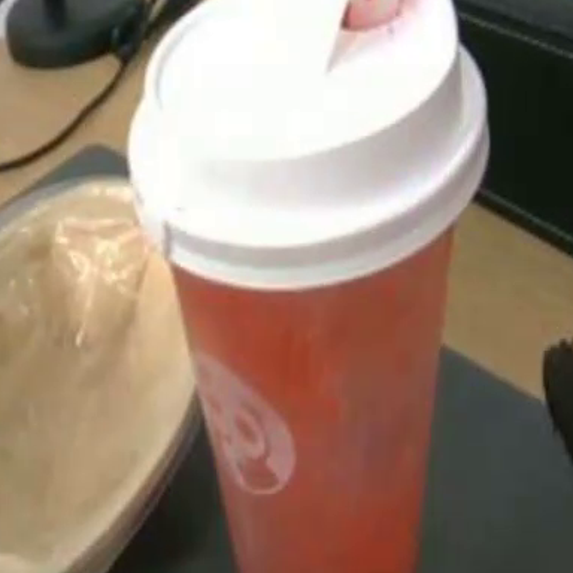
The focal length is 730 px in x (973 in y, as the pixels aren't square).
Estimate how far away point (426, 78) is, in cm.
15.5
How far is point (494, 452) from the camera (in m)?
0.341
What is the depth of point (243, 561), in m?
0.241
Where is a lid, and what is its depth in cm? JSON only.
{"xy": [287, 173], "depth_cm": 15.3}
